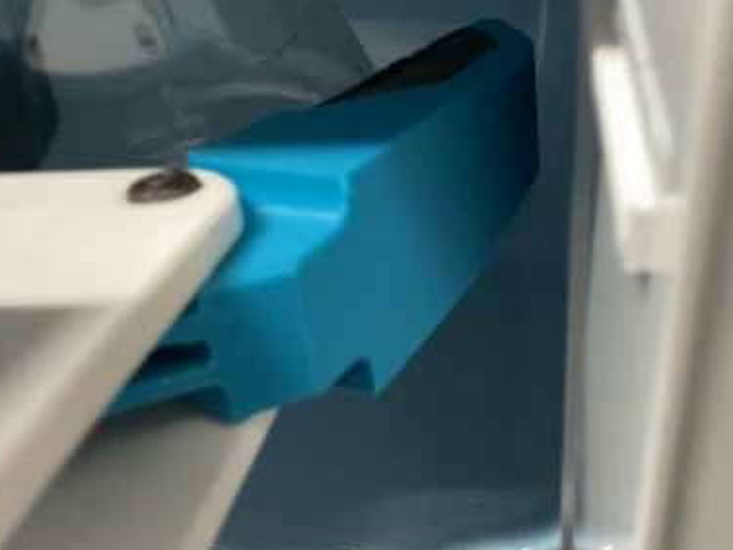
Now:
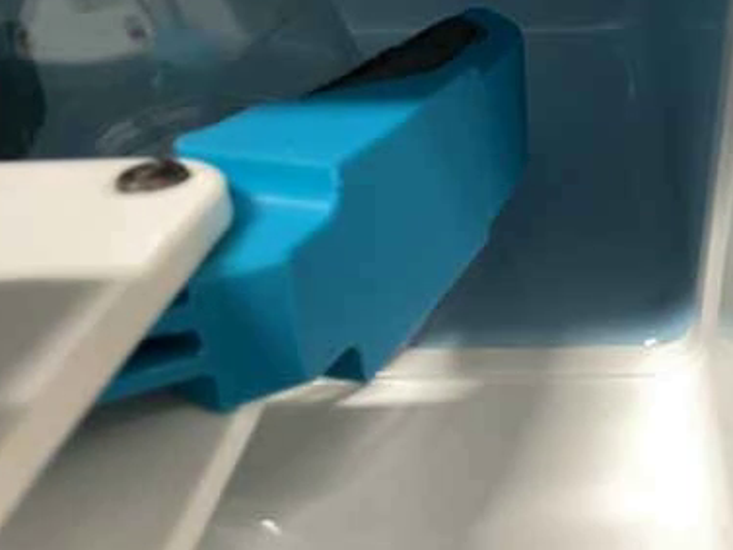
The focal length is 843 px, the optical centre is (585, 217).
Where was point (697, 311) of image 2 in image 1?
[554, 519]
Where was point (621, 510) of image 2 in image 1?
out of view
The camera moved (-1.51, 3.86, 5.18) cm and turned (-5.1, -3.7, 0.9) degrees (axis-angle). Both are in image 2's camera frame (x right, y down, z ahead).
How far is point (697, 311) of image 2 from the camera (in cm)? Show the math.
In image 1: (554, 519)
Lens distortion: small
Corrected for the turn = (554, 519) rotated by (5.1, 3.7, -0.9) degrees = (613, 437)
Parallax in y = 437 - 311 = 126 px
Pixels from centre = 437 - 217 = 220 px
Depth = (focal length * move down - pixels from centre * move ahead) / parallax = (843 * 3.86 - 220 * 5.18) / 126 = (3253.98 - 1139.6) / 126 = 2114.38 / 126 = 16.8 cm
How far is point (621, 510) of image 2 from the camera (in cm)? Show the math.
In image 1: out of view, so can't triangulate
Estimated depth ~ 14.9 cm
